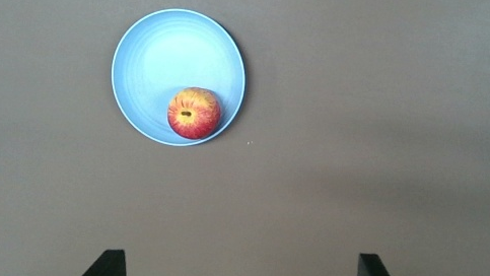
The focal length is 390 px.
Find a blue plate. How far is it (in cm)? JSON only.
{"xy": [175, 50], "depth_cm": 58.5}
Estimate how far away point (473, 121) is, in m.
0.580
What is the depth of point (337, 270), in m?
0.636
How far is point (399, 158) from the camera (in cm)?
59.8
